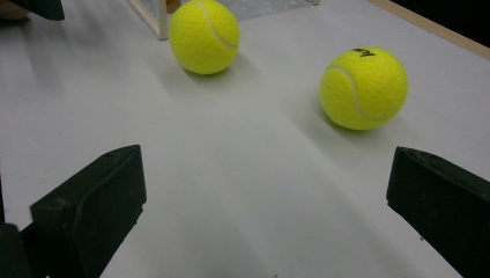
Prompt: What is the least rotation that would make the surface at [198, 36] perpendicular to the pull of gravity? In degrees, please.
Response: 56°

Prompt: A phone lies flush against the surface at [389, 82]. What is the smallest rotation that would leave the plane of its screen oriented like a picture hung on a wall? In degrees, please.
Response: 50°

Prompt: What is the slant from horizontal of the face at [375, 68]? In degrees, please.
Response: 24°

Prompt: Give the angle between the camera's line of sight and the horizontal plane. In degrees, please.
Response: 51°

